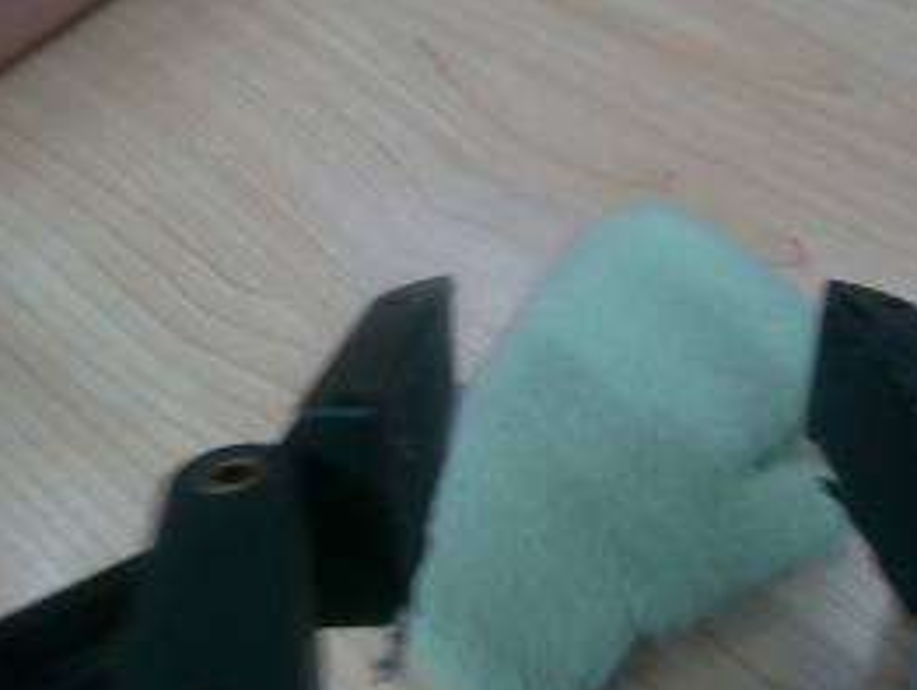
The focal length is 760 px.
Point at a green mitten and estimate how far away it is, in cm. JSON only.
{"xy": [635, 502], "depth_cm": 15.2}
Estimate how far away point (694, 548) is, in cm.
14.7
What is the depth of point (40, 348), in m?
0.19
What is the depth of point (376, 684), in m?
0.15
